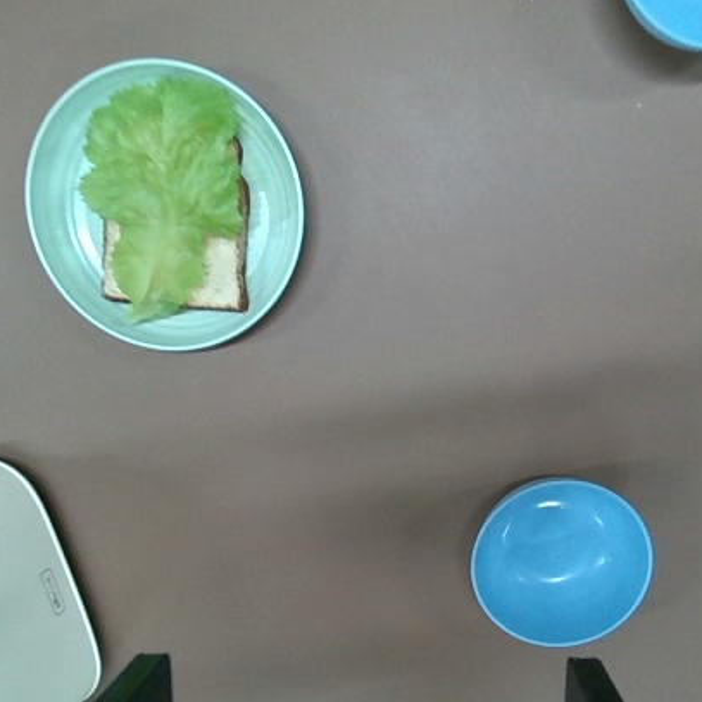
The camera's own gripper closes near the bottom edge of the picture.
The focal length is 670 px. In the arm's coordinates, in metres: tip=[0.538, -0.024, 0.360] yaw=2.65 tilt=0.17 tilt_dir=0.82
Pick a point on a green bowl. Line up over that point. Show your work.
Green bowl: pixel (66, 230)
Where the gripper would land: (421, 380)
Gap right in the image ≈ -0.255 m
Gap up in the image ≈ 0.119 m
Image right, in the arm's axes = (cos(yaw), sin(yaw)) = (cos(2.65), sin(2.65)) = (-0.882, 0.472)
Image up, in the arm's axes = (-sin(yaw), cos(yaw)) = (-0.472, -0.882)
Move = gap right · image right + gap up · image up = -0.255 · (-0.882, 0.472) + 0.119 · (-0.472, -0.882) = (0.169, -0.225) m
Goal = tip + move = (0.538, -0.024) + (0.169, -0.225) = (0.707, -0.249) m
Distance to move = √(0.169² + (-0.225)²) = 0.281 m
Lined up to begin with (within 0.02 m)? 0.281 ≥ 0.02, so no
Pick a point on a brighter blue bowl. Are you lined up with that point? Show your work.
Brighter blue bowl: pixel (564, 551)
Where the gripper would land: (421, 380)
Gap right in the image ≈ 0.114 m
Gap up in the image ≈ -0.141 m
Image right, in the arm's axes = (cos(yaw), sin(yaw)) = (cos(2.65), sin(2.65)) = (-0.882, 0.472)
Image up, in the arm's axes = (-sin(yaw), cos(yaw)) = (-0.472, -0.882)
Move = gap right · image right + gap up · image up = 0.114 · (-0.882, 0.472) + (-0.141) · (-0.472, -0.882) = (-0.034, 0.178) m
Goal = tip + move = (0.538, -0.024) + (-0.034, 0.178) = (0.504, 0.154) m
Distance to move = √((-0.034)² + 0.178²) = 0.181 m
Lined up (within 0.02 m)? 0.181 ≥ 0.02, so no
